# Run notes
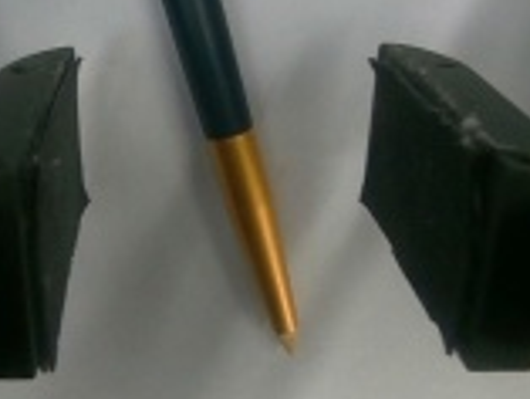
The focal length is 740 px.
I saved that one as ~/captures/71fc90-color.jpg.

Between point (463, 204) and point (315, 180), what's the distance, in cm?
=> 4.4 cm
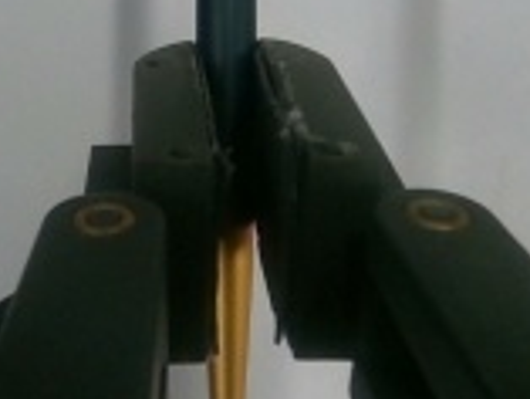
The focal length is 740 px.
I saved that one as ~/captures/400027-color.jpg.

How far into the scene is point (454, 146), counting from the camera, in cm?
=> 17.2 cm
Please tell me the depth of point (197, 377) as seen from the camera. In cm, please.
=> 16.7 cm
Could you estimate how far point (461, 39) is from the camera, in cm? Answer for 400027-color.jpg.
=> 17.2 cm
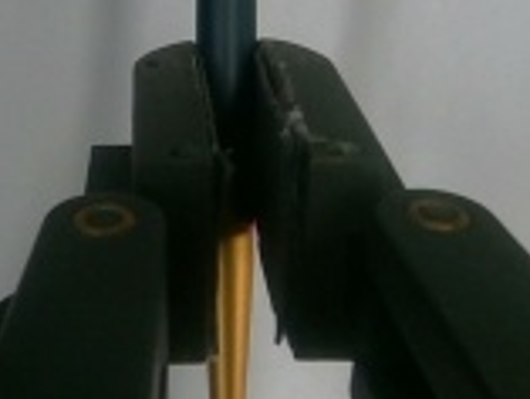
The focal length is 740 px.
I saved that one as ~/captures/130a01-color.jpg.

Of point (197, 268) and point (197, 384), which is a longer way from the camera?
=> point (197, 384)
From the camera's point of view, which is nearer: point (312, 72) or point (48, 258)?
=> point (48, 258)
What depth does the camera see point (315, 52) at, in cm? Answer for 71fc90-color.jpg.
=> 11.3 cm
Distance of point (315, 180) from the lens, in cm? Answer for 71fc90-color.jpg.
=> 12.1 cm
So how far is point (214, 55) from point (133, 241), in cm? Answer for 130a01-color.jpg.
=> 3.4 cm
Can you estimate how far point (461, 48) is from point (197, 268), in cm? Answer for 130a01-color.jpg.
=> 10.6 cm
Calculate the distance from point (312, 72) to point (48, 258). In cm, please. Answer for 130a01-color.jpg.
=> 4.2 cm
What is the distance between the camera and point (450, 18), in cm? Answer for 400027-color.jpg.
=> 17.2 cm
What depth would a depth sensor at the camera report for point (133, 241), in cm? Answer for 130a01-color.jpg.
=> 6.9 cm
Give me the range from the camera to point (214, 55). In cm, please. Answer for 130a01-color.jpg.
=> 9.4 cm
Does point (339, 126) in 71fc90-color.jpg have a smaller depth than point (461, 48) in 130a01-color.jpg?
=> yes
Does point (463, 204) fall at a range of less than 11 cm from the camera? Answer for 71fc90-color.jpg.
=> yes
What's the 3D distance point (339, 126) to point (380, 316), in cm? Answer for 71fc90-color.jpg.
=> 3.5 cm
